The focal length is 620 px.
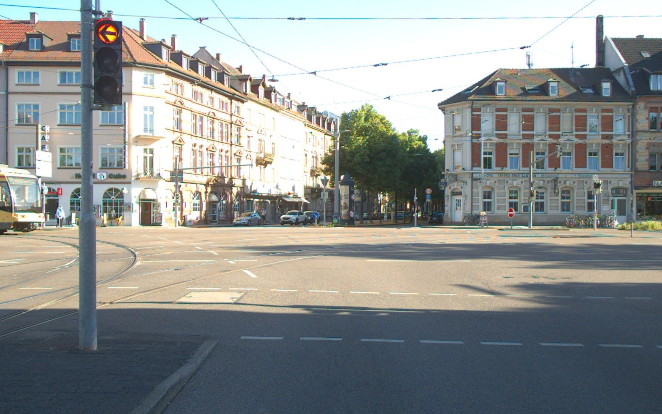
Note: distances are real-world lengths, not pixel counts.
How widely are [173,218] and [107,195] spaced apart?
23.7 ft

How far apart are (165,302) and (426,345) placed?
4.22 metres

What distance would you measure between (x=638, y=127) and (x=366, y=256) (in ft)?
162

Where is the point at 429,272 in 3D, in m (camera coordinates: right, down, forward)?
(2.23, 1.42, 13.91)

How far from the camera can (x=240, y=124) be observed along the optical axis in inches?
2963

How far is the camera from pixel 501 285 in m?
11.8

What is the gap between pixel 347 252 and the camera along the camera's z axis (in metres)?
19.4

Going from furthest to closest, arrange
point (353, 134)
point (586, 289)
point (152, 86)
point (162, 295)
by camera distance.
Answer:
point (353, 134) → point (152, 86) → point (586, 289) → point (162, 295)

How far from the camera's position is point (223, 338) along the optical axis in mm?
7009

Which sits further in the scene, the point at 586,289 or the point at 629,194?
the point at 629,194

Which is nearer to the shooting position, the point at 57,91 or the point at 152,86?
the point at 57,91

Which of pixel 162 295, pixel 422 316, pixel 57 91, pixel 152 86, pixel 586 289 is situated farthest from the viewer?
pixel 152 86

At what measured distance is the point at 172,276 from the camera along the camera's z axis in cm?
1245

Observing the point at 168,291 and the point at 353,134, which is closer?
the point at 168,291

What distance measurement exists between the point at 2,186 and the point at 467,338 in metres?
33.2

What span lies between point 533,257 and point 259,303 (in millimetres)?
11430

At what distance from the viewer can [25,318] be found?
7907 mm

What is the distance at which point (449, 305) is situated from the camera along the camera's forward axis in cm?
941

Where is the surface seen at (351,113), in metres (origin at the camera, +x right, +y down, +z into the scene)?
(2.27, -9.87, 68.44)

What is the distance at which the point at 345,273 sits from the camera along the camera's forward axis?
44.6 ft

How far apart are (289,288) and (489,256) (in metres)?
9.19

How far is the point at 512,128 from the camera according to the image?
190 ft

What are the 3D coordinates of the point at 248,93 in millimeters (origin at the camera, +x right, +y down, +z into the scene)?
(-10411, -13736, 78133)
